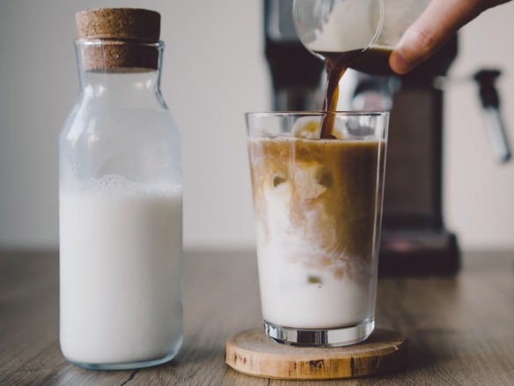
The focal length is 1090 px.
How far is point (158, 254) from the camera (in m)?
0.672
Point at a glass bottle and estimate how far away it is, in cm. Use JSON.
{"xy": [120, 201], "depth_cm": 66.1}
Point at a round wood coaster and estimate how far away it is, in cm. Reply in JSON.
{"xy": [314, 358], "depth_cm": 64.5}
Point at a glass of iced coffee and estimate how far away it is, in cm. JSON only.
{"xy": [317, 222], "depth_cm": 66.5}
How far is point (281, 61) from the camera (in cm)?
110.9
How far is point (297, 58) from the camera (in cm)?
109.9
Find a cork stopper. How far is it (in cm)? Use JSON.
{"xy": [120, 39], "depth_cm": 65.7}
